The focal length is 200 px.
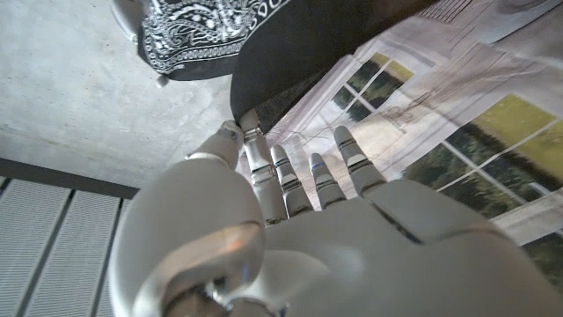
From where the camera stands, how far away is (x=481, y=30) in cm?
44.3

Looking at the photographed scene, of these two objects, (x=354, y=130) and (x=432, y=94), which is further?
(x=354, y=130)

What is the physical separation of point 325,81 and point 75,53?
2.911 ft

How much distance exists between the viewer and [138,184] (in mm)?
1186

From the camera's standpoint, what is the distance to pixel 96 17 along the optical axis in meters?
0.626

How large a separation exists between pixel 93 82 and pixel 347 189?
97.9 cm

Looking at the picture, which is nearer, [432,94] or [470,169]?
[470,169]

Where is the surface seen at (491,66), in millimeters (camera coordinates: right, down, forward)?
(451, -187, 412)

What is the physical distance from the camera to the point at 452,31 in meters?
0.486

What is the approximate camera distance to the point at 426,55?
20.25 inches

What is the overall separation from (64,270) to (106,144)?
50.7cm

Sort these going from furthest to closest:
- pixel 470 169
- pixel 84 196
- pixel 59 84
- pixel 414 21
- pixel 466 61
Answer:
pixel 84 196 → pixel 59 84 → pixel 414 21 → pixel 466 61 → pixel 470 169

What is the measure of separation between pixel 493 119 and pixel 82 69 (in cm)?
119.6

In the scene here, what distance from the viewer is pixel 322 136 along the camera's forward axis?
2.185 ft

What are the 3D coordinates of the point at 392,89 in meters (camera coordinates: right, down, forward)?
(0.326, -0.191, 0.551)

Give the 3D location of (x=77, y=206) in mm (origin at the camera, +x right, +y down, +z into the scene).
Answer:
(-970, 193, 951)

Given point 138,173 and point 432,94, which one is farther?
point 138,173

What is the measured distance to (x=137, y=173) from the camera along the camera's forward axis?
112.1 centimetres

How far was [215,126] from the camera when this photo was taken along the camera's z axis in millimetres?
1046

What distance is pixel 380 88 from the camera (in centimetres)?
58.0

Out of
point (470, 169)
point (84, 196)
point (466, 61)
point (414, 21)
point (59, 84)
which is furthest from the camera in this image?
point (84, 196)

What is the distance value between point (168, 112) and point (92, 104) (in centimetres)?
27.2

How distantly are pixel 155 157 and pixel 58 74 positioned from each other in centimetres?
47.2
